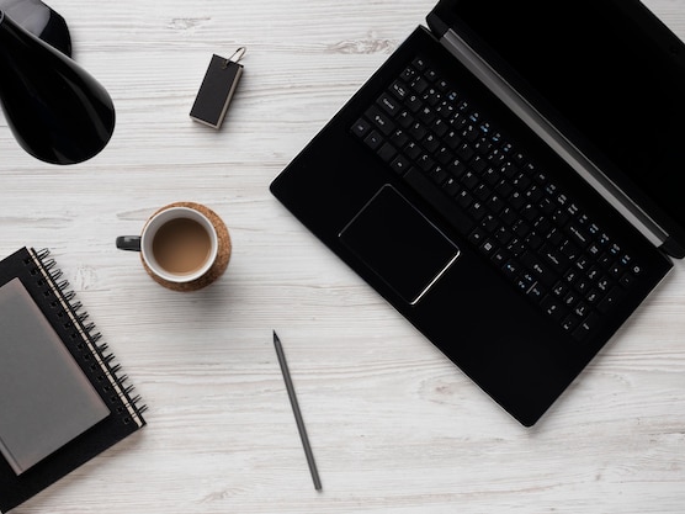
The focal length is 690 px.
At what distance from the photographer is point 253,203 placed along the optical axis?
32.0 inches

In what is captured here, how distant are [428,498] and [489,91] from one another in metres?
0.48

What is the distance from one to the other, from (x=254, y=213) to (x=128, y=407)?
0.26m

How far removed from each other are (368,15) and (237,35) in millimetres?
161

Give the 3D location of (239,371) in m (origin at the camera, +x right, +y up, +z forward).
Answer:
(-0.12, -0.13, 0.80)

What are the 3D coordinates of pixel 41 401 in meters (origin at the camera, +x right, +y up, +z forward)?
(-0.33, -0.16, 0.75)

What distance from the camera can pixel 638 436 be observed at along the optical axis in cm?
83

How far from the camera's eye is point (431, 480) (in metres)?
0.81

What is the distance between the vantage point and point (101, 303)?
80 cm

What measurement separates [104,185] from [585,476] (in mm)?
659

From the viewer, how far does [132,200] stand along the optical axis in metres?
0.80

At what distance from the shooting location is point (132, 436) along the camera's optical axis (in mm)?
788

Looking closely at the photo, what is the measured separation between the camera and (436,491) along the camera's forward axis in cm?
81

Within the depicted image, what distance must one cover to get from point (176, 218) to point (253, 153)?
131 millimetres

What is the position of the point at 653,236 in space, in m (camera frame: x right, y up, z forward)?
(0.37, 0.02, 0.81)

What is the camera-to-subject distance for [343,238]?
80 cm

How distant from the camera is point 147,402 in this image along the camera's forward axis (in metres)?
0.79

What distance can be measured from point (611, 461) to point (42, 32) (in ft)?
2.70
